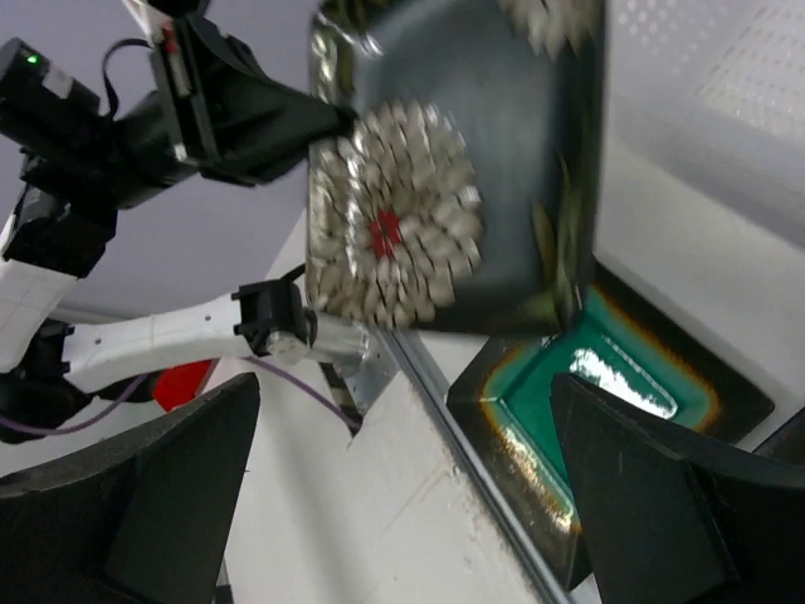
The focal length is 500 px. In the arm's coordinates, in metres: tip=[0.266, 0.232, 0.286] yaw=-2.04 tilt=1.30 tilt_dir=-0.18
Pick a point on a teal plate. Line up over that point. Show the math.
Teal plate: pixel (624, 346)
Going straight down, the gripper lands at: (714, 432)
Error right in the image ≈ -0.049 m
Error up in the image ≈ 0.070 m
Image right, in the arm's axes = (cos(yaw), sin(yaw)) = (cos(-2.04), sin(-2.04)) = (-0.452, -0.892)
Image up, in the arm's axes = (-sin(yaw), cos(yaw)) = (0.892, -0.452)
Move = error right × image right + error up × image up = -0.049 × (-0.452, -0.892) + 0.070 × (0.892, -0.452) = (0.085, 0.012) m
Target = tip + move = (0.266, 0.232) + (0.085, 0.012) = (0.351, 0.244) m
Distance to move = √(0.085² + 0.012²) = 0.086 m
Lined up already (within 0.02 m)? 0.086 ≥ 0.02, so no
